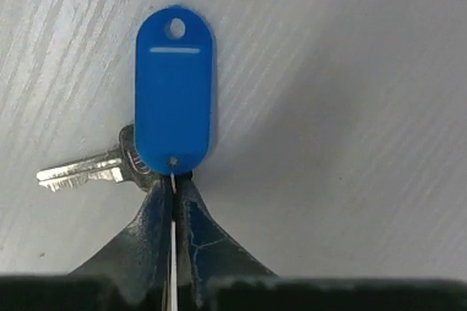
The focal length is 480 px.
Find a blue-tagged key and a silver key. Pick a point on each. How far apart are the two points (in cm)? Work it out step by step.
Blue-tagged key: at (174, 50), depth ≈ 13.5 cm
Silver key: at (120, 164), depth ≈ 15.4 cm
Offset across the image ≈ 3.8 cm
Depth offset = 15.4 - 13.5 = 1.9 cm
Straight-line distance = √(offset across the image² + depth offset²) = √(3.8² + 1.9²) = 4.2 cm
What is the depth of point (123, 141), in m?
0.150
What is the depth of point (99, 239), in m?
0.164
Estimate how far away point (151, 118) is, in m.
0.140
